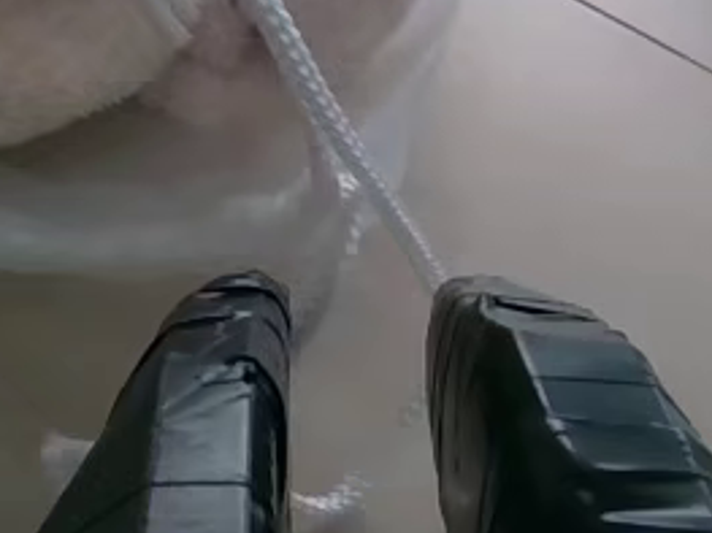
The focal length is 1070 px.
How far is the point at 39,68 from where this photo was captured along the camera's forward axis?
0.127m

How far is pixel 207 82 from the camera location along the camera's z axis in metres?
0.149

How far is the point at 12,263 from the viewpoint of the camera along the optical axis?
131 mm

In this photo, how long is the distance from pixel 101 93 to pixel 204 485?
0.080 meters

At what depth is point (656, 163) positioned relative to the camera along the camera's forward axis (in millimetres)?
209

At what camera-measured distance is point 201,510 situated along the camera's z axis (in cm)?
6.3

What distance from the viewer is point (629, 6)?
0.249 m

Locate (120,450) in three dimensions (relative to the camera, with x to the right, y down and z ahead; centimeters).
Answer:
(-1.5, 1.2, 6.8)

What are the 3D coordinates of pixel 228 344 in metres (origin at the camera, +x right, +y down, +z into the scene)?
(-0.009, 0.006, 0.077)

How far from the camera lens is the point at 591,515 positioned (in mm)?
64

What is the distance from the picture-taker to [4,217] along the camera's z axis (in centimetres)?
13.3

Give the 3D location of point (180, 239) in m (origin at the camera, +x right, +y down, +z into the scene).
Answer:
(-0.023, -0.003, 0.137)

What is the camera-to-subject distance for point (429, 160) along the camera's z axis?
18.4 cm
